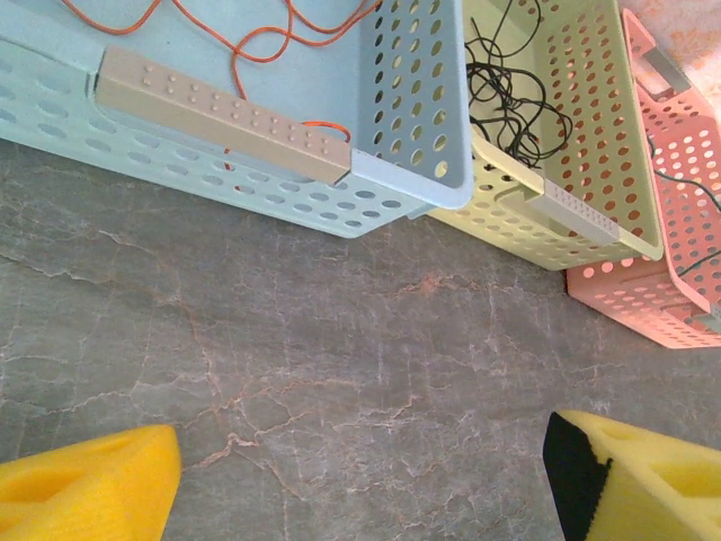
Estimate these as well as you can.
Is the separation between the perforated green basket seen at <586, 136> and the camera under 20 cm?
Nope.
From the camera's point of view, is the point at <640, 211> or the point at <126, 395> farther away?
The point at <640, 211>.
In terms of distance to the camera, which is greater: the point at <417, 92> or the point at <348, 200>?
The point at <417, 92>.
